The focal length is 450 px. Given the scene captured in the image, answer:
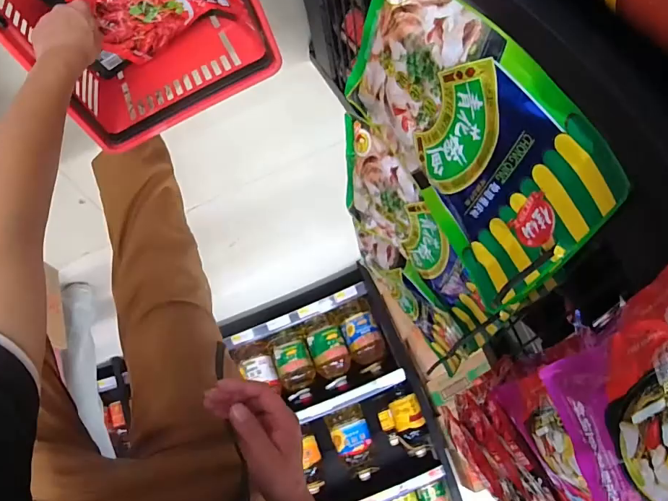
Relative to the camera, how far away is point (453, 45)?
0.293m

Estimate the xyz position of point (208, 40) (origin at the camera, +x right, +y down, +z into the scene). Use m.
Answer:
(-0.176, -0.313, 0.594)

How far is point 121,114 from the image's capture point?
0.583 metres

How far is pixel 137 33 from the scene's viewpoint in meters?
0.516

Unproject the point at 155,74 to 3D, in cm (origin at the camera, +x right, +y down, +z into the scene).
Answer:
(-25.6, -26.1, 58.5)

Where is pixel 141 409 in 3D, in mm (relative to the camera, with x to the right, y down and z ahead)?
(-244, 225, 540)

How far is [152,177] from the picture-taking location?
0.680 metres

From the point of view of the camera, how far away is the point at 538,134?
27.1 centimetres

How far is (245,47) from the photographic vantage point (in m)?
0.579

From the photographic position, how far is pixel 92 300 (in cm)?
116.6

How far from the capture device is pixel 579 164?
0.254 m

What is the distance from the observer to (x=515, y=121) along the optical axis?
28.0cm
